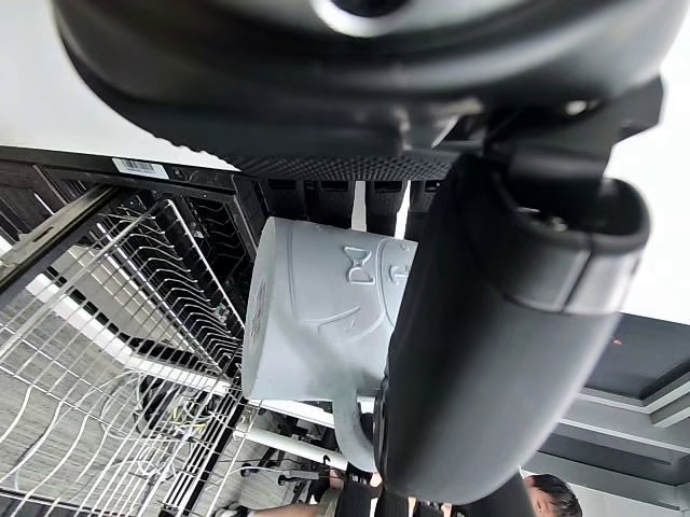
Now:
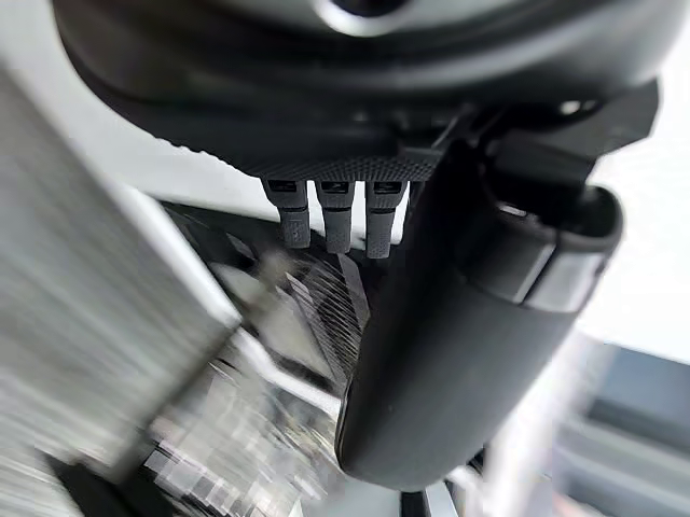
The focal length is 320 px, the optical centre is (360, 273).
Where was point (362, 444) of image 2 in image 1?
on the gripper
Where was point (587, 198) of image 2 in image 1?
on the gripper
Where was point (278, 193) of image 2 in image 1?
on the gripper
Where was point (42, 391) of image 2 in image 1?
out of view
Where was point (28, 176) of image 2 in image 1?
out of view
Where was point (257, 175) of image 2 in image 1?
on the gripper
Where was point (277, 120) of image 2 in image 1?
on the gripper
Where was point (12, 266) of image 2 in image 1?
out of view
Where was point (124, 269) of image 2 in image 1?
out of view
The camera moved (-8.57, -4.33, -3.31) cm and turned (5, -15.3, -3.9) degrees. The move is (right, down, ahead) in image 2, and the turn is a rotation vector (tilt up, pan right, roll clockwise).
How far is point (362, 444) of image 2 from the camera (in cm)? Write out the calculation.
Match in image 1: it moves with the camera, so can't triangulate
Estimated depth: about 7.2 cm
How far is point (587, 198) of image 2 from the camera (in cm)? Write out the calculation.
Match in image 1: it moves with the camera, so can't triangulate
Estimated depth: about 4.6 cm
